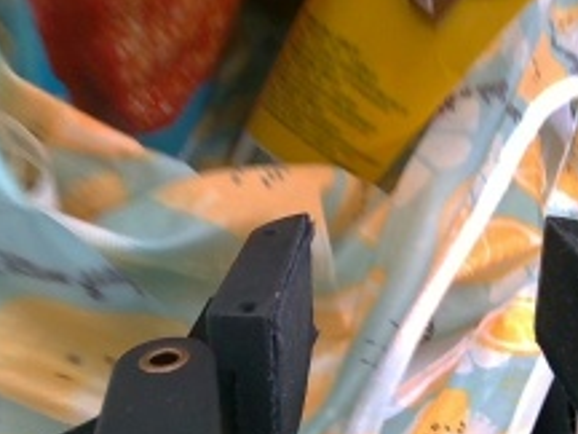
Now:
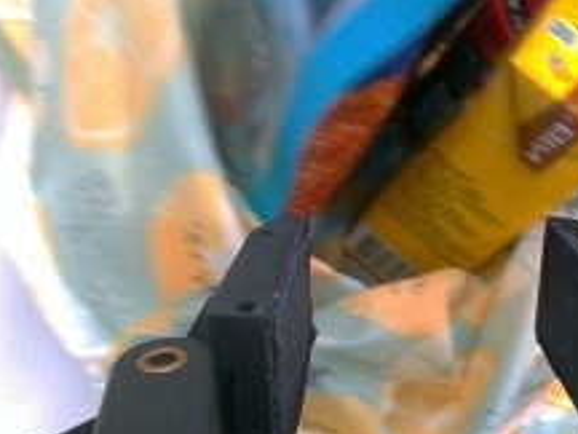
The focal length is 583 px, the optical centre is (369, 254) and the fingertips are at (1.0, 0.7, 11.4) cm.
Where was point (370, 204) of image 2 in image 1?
[253, 110]
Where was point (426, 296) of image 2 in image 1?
[284, 191]
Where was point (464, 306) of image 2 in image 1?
[360, 222]
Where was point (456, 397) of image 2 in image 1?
[349, 334]
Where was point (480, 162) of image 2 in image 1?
[362, 21]
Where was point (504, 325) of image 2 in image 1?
[397, 235]
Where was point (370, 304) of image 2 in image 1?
[198, 195]
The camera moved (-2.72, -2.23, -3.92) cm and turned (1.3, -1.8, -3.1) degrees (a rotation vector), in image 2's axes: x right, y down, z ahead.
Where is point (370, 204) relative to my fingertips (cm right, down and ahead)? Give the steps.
Same point in image 1: (253, 110)
Lens distortion: small
With the camera's turn undone = (253, 110) rotated by (-1.3, 1.8, 3.1) degrees = (280, 119)
Parallax in x = 280 - 370 = -90 px
Pixels from centre = 280 - 369 = -89 px
Depth = (focal length * move right - pixels from centre * move ahead) / parallax = (583 * (-2.72) - (-89) * (-3.92)) / (-90) = (-1585.76 - 348.88) / (-90) = -1934.64 / (-90) = 21.5 cm
Right of the camera = (x - centre x) * depth / focal length = (370 - 369) * 21.5 / 583 = 0.0 cm
Down from the camera = (y - centre y) * depth / focal length = (204 - 254) * 21.5 / 583 = -1.8 cm
From the fingertips = (right, down, depth) - fingertips = (0.0, -1.8, 21.5) - (1.0, 0.7, 11.4) = (-1.0, -2.5, 10.1) cm
Between the fingers? no
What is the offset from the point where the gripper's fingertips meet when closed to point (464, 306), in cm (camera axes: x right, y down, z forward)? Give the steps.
Same point in image 1: (360, 222)
Lens distortion: small
With the camera's turn undone = (360, 222) rotated by (-1.3, 1.8, 3.1) degrees = (380, 235)
Parallax in x = 380 - 464 = -84 px
Pixels from centre = 380 - 369 = 11 px
Depth = (focal length * move right - pixels from centre * move ahead) / parallax = (583 * (-2.72) - 11 * (-3.92)) / (-84) = (-1585.76 - (-43.12)) / (-84) = -1542.64 / (-84) = 18.4 cm
Right of the camera = (x - centre x) * depth / focal length = (464 - 369) * 18.4 / 583 = 3.0 cm
Down from the camera = (y - centre y) * depth / focal length = (306 - 254) * 18.4 / 583 = 1.6 cm
From the fingertips = (right, down, depth) - fingertips = (3.0, 1.6, 18.4) - (1.0, 0.7, 11.4) = (2.0, 0.9, 7.0) cm
Between the fingers? no
